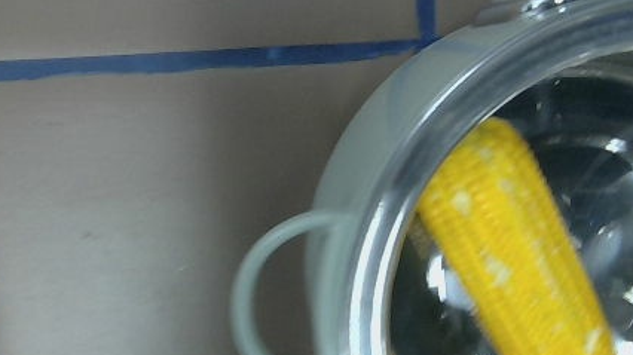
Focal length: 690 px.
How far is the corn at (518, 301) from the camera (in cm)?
33.3
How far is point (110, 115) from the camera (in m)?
0.374
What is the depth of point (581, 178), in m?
0.372
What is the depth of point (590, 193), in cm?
37.4
